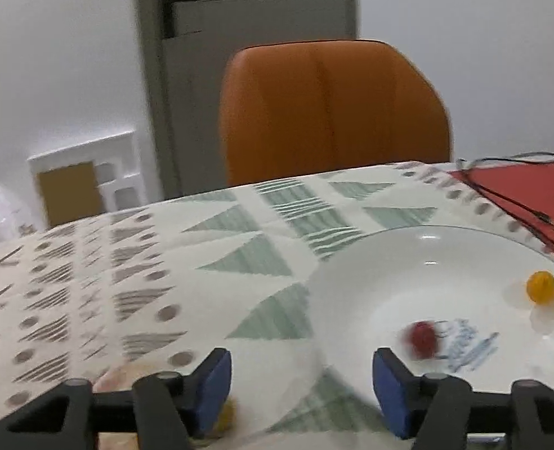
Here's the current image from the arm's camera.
1. How far away from the viewer does the small orange fruit seen at 543,286 sit? Reply in plain English.
The z-distance from the camera to the small orange fruit seen at 543,286 is 264 mm.
2. Which sits further from the lens, the spot at pixel 438,147 or the white plate seen at 467,254? Reply in plain English.
Depth comparison of the white plate seen at 467,254 and the spot at pixel 438,147: the farther is the spot at pixel 438,147.
3. Looking at this photo, what's the depth of the small red fruit seen at 423,338? Reply in plain English.
The distance between the lens and the small red fruit seen at 423,338 is 253 mm.
4. Is the orange chair seen at 331,107 more than 1100 mm from where the picture was taken?
no
